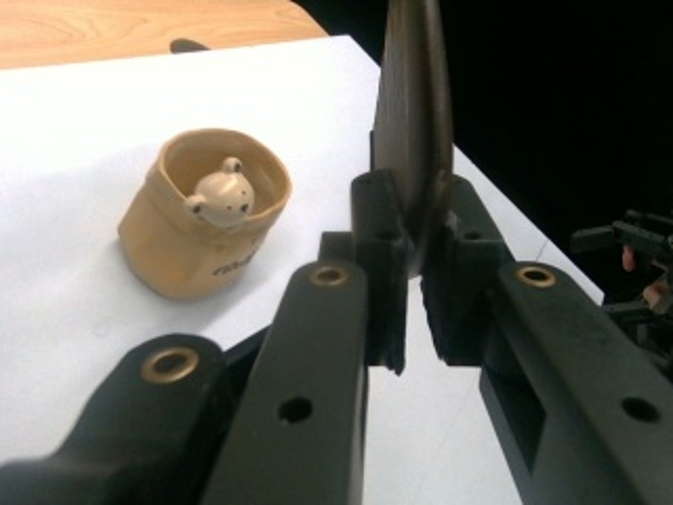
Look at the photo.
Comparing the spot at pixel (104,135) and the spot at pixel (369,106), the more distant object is the spot at pixel (369,106).
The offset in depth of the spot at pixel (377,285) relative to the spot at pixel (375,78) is -50.8 cm.
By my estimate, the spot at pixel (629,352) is 5.9 cm from the camera.
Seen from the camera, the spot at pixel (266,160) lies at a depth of 29.1 cm.
